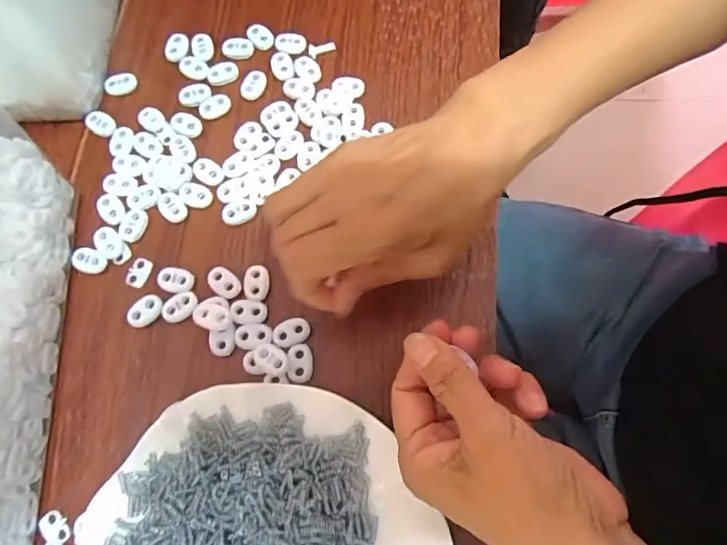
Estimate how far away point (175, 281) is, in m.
0.32
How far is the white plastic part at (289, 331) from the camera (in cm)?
30.7
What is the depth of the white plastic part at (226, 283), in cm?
31.9
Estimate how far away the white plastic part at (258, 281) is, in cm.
31.8
